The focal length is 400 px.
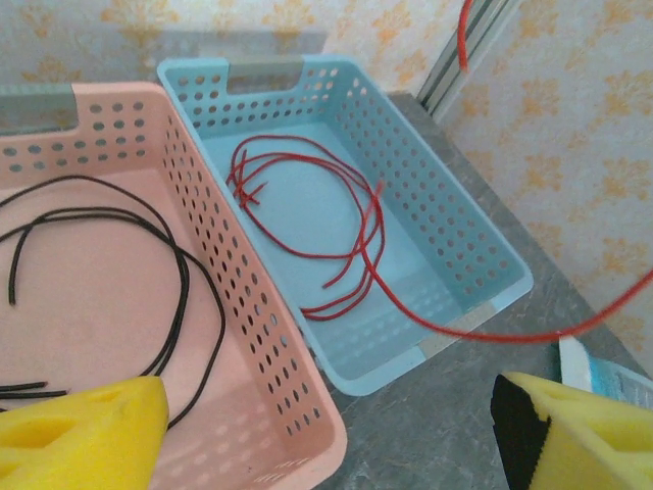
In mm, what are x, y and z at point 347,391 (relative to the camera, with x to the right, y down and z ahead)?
(14, 80, 220)

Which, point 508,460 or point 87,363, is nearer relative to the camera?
point 508,460

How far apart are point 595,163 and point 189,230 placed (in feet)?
1.543

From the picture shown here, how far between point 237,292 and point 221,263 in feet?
0.086

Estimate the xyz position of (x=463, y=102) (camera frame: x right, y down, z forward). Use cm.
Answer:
(21.2, -21.3, 59.5)

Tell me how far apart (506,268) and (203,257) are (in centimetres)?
25.3

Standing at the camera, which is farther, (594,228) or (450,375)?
(594,228)

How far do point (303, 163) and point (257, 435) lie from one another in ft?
0.876

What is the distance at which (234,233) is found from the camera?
10.50 inches

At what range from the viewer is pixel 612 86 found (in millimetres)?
444

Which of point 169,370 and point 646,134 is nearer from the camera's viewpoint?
point 169,370

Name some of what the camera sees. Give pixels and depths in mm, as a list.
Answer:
- pink basket (260,337): 266 mm

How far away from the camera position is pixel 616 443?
0.069 metres

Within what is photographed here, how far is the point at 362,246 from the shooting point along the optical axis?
15.22 inches

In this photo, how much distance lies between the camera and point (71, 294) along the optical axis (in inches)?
10.94

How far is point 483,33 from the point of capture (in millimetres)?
524

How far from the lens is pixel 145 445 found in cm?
8.6

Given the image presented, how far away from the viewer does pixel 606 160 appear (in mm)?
467
